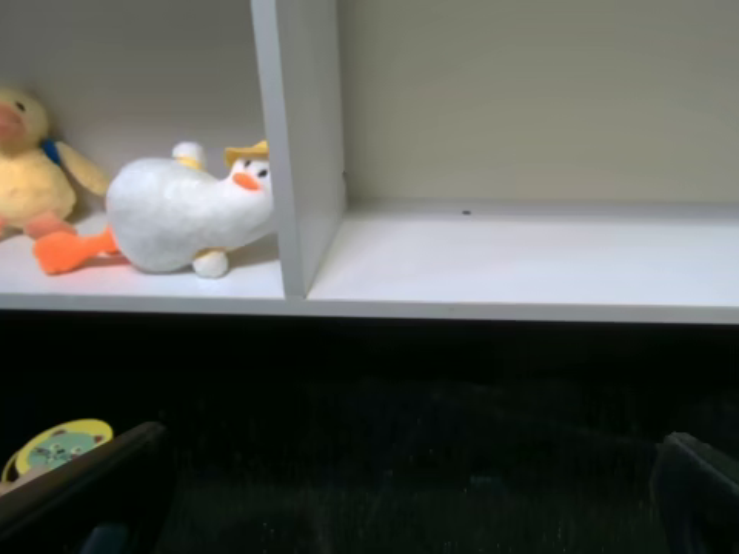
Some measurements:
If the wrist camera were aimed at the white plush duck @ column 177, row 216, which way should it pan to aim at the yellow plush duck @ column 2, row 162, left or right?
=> Left
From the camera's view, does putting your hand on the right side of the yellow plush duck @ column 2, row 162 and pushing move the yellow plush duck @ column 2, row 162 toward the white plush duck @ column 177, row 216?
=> No
